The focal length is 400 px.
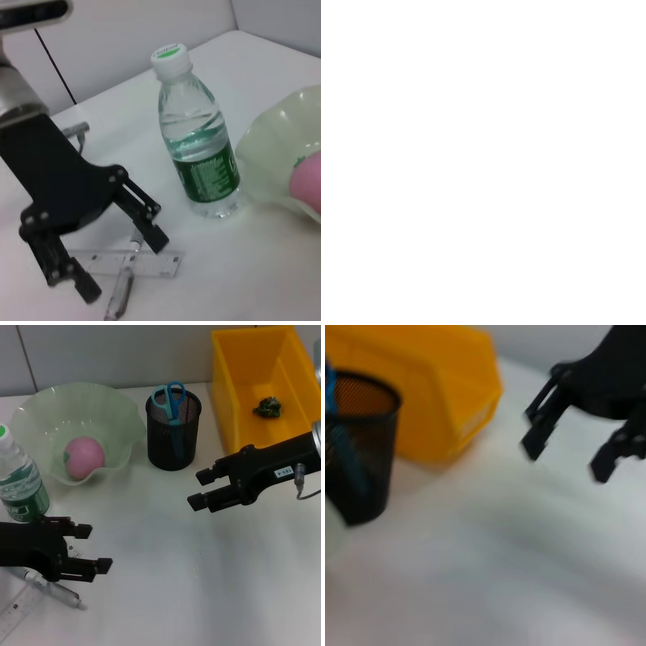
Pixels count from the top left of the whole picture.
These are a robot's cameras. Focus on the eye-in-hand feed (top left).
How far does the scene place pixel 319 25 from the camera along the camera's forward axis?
58.8cm

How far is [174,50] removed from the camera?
33.1 centimetres

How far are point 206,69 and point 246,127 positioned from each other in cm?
22.4

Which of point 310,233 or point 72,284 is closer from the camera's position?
point 310,233

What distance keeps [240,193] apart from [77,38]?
48.6 centimetres

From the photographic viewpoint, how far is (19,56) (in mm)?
738

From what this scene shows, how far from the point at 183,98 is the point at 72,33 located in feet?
1.542

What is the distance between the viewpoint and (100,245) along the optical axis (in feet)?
1.458

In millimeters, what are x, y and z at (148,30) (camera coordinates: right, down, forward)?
(-22, -249, 781)

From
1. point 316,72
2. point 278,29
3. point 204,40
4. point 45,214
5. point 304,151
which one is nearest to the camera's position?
point 45,214

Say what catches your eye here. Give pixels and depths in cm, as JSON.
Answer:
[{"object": "ruler", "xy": [138, 263], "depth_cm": 39.4}]

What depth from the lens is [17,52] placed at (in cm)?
73.4

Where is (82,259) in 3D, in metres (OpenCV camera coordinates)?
(-0.082, 0.104, 0.432)

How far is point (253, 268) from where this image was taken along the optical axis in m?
0.353

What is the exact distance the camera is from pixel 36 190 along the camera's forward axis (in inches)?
11.81

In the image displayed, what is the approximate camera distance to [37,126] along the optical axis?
1.085ft

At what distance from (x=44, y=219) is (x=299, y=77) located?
44.0cm

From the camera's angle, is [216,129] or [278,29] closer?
[216,129]
